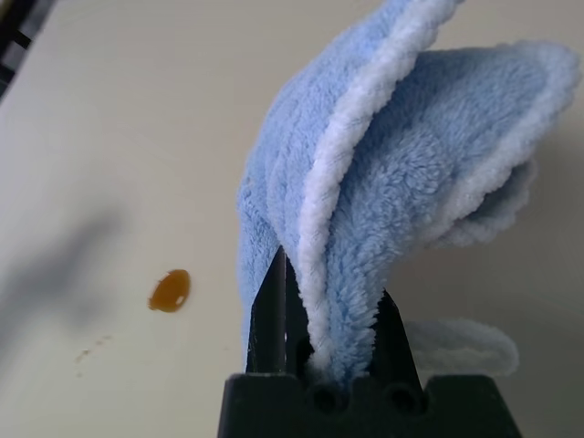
Check: the spot at pixel 82,386 nearer than 0.6m to camera? yes
For this image, determine the depth of the spot at pixel 347,257. I need it in metres. Roughly is fine. Just the number. 0.08
Is the spot at pixel 371,192 located more distant from the camera compared to the spot at pixel 541,34? no
How far is the spot at pixel 338,193 from where the picture was taken? I need it in metres. Roughly is fine. Just the number. 0.08
How far off is the spot at pixel 496,140 from whoever took this picture? I need it in metres. Roughly is fine. Just the number. 0.08
Tell me how far into the scene the spot at pixel 45,420 sits, measured from the camera. I need it in metres. Roughly is fine. Just the number. 0.31
